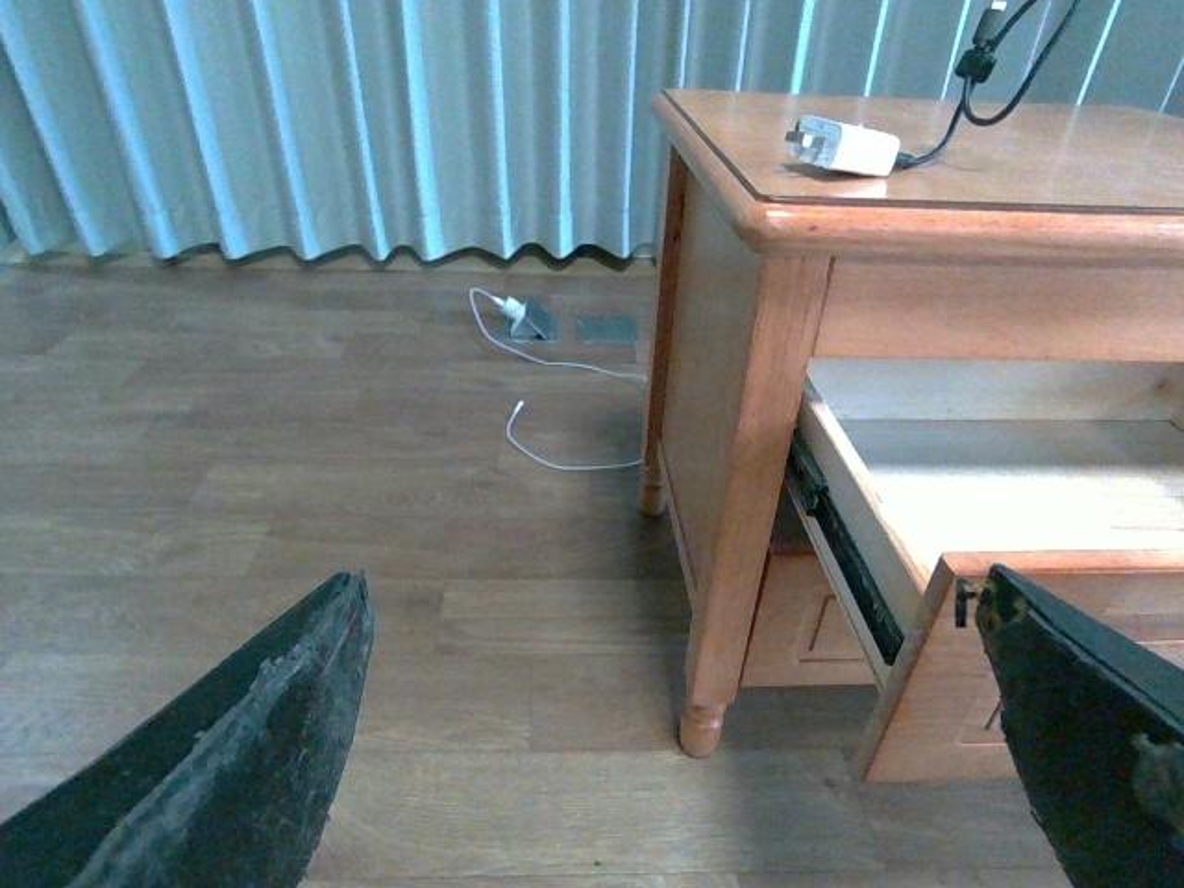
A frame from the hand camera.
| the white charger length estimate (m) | 0.064 |
